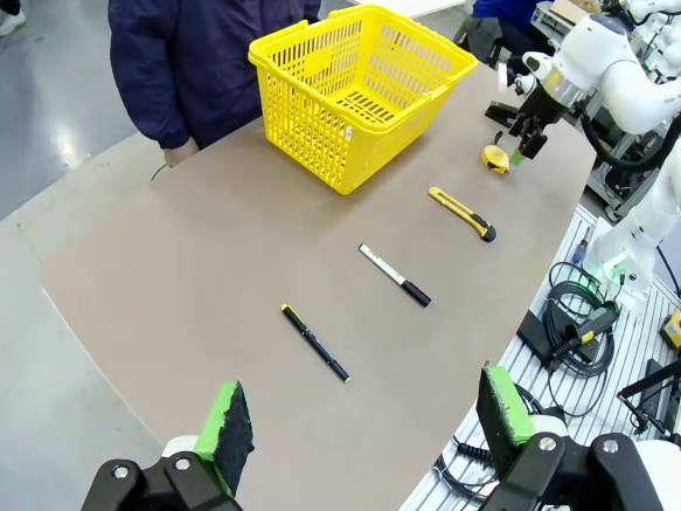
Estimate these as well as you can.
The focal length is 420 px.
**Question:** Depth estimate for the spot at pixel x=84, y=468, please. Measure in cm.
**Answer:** Roughly 108.3 centimeters.

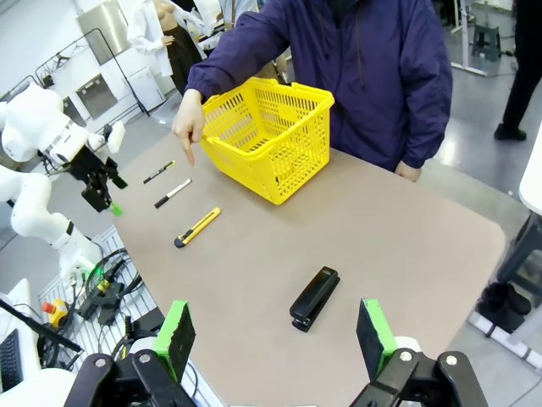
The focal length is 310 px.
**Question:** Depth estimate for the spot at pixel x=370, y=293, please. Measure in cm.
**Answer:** Roughly 51.5 centimeters.

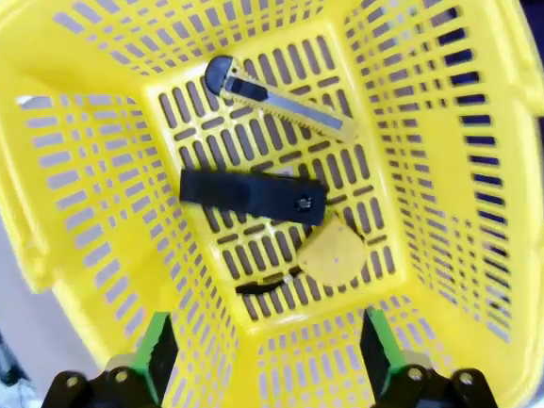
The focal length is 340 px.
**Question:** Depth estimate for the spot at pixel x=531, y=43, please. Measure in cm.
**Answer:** Roughly 11.2 centimeters.

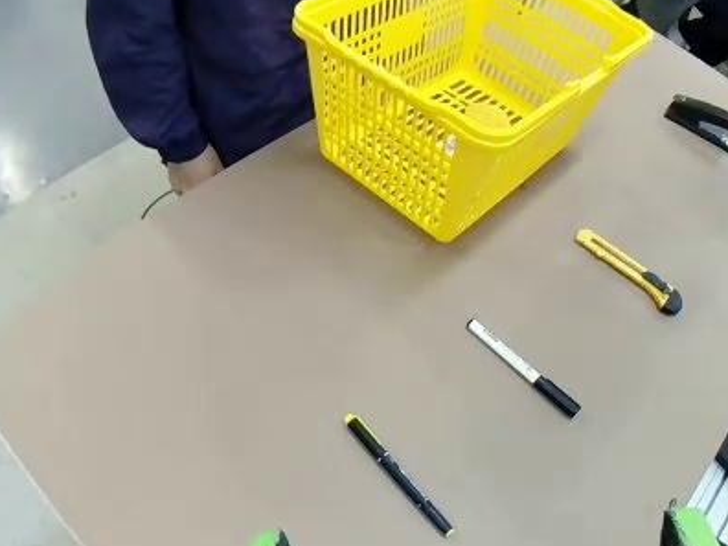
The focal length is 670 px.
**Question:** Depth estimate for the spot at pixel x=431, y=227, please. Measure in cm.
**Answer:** Roughly 68.3 centimeters.

